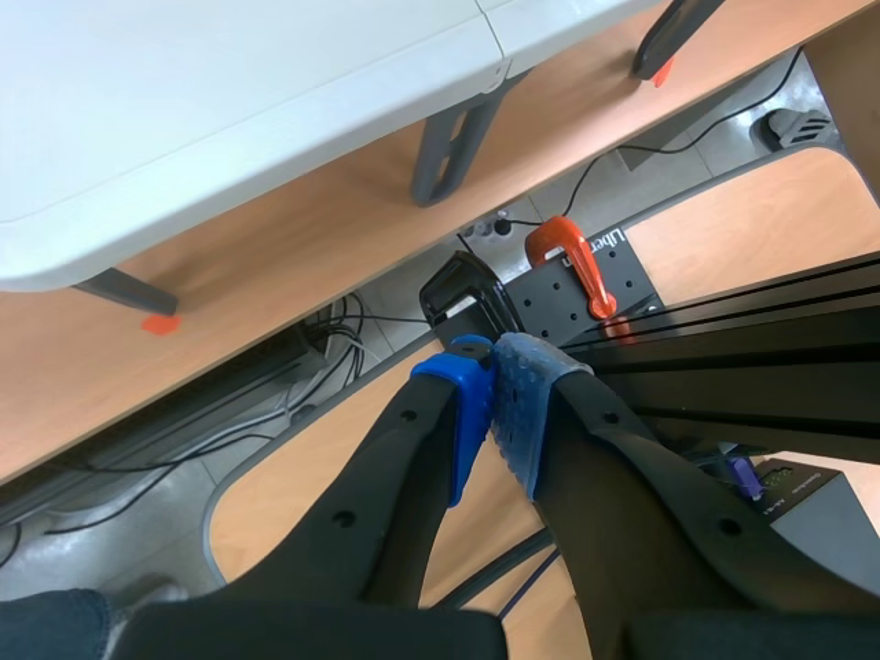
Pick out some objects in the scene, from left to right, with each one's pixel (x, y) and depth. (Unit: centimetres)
1. white plastic folding table: [127, 127], 22.4 cm
2. black clamp: [462, 275], 46.9 cm
3. black metal mounting plate: [550, 300], 46.4 cm
4. orange clamp: [558, 231], 46.7 cm

